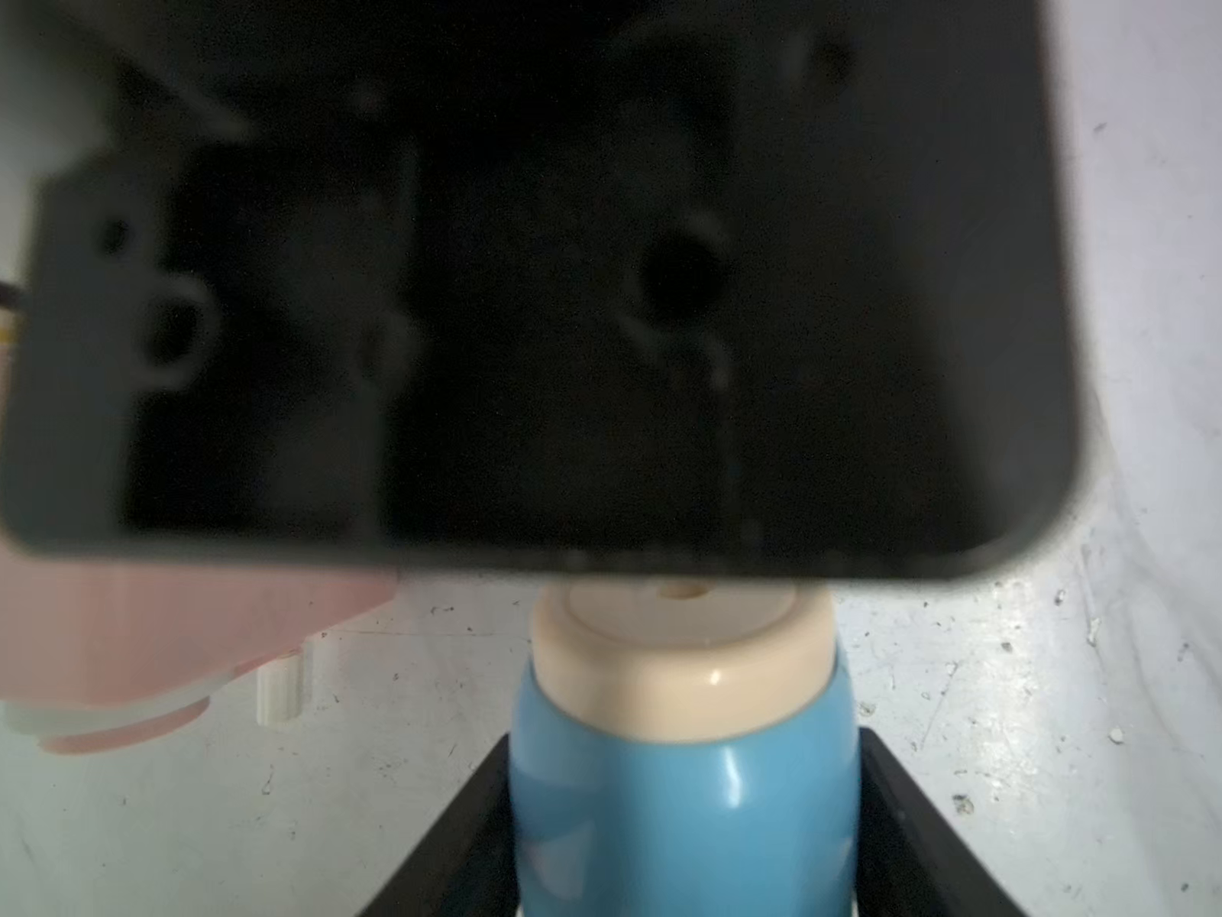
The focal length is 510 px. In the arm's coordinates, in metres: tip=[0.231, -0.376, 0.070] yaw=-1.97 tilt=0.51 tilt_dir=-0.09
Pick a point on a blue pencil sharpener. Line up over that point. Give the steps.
Blue pencil sharpener: pixel (684, 801)
Going straight down, the gripper lands at: (658, 749)
Gap right in the picture ≈ 0.009 m
Gap up in the picture ≈ 0.012 m (as if seen from straight overhead; perspective puts the point's pixel below the landing spot)
Picture right, in the arm's axes = (cos(yaw), sin(yaw)) = (cos(-1.97), sin(-1.97)) = (-0.389, -0.921)
Picture up, in the arm's axes = (-sin(yaw), cos(yaw)) = (0.921, -0.389)
Move = gap right × picture right + gap up × picture up = 0.009 × (-0.389, -0.921) + 0.012 × (0.921, -0.389) = (0.008, -0.013) m
New position = tip + move = (0.231, -0.376) + (0.008, -0.013) = (0.239, -0.389) m
Length of the move = √(0.008² + (-0.013)²) = 0.015 m
Lined up before moving (within 0.02 m)? 0.015 < 0.02, so yes
